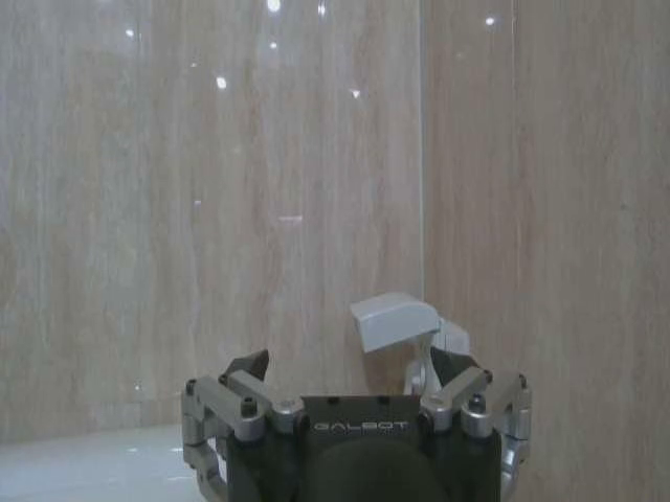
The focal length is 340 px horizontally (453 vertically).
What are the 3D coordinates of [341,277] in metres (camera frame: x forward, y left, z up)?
(0.519, -0.005, -0.024)

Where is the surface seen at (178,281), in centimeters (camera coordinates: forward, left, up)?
(49.6, 23.4, -2.8)

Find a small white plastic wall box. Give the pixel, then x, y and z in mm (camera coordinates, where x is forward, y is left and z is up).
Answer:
(393,319), at (431, -69, -60)

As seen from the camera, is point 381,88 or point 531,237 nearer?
point 531,237

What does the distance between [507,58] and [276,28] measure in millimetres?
344

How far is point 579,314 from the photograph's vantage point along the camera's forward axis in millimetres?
329

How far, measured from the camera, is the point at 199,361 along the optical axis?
48.8 cm

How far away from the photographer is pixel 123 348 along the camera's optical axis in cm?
48.1

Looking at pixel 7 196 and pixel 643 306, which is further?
pixel 7 196

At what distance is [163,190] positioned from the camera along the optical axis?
0.505 meters

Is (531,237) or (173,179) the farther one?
(173,179)

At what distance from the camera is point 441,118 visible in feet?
1.839

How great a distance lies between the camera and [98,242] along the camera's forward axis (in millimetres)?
491

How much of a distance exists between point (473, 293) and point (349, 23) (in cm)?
37.8

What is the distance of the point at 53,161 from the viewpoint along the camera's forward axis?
49.5 cm

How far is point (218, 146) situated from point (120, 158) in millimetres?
143

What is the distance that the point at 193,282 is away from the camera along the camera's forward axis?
0.497m

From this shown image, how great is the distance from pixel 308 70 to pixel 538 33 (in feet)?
1.056
